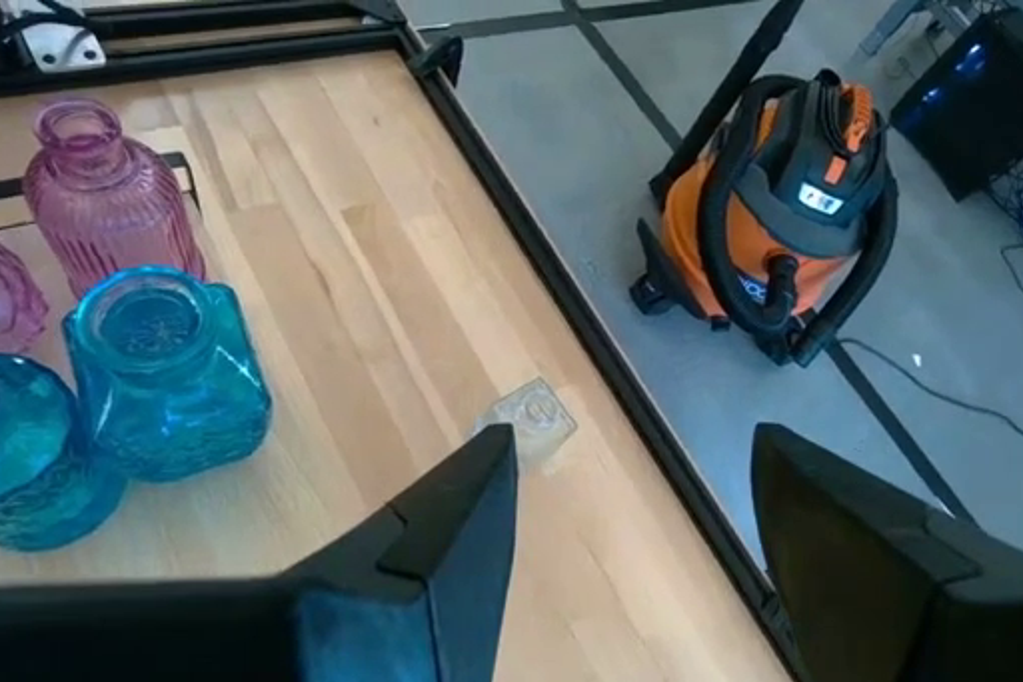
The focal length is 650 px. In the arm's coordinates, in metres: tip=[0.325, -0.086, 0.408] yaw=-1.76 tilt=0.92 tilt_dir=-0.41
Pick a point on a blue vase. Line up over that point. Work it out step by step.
Blue vase: pixel (172, 389)
Where the gripper would land: (412, 669)
Offset right in the picture ≈ -0.125 m
Offset up in the picture ≈ 0.077 m
Picture right, in the arm's axes = (cos(yaw), sin(yaw)) = (cos(-1.76), sin(-1.76)) = (-0.188, -0.982)
Picture up, in the arm's axes = (-sin(yaw), cos(yaw)) = (0.982, -0.188)
Move = offset right × picture right + offset up × picture up = -0.125 × (-0.188, -0.982) + 0.077 × (0.982, -0.188) = (0.099, 0.108) m
Goal = tip + move = (0.325, -0.086) + (0.099, 0.108) = (0.424, 0.022) m
Length of the move = √(0.099² + 0.108²) = 0.147 m
Lined up already (within 0.02 m)? 0.147 ≥ 0.02, so no
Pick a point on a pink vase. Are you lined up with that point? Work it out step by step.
Pink vase: pixel (100, 183)
Where the gripper would land: (412, 669)
Offset right in the picture ≈ -0.175 m
Offset up in the picture ≈ 0.163 m
Picture right, in the arm's axes = (cos(yaw), sin(yaw)) = (cos(-1.76), sin(-1.76)) = (-0.188, -0.982)
Picture up, in the arm's axes = (-sin(yaw), cos(yaw)) = (0.982, -0.188)
Move = offset right × picture right + offset up × picture up = -0.175 × (-0.188, -0.982) + 0.163 × (0.982, -0.188) = (0.193, 0.141) m
Goal = tip + move = (0.325, -0.086) + (0.193, 0.141) = (0.518, 0.055) m
Length of the move = √(0.193² + 0.141²) = 0.239 m
Lined up (within 0.02 m)? 0.239 ≥ 0.02, so no
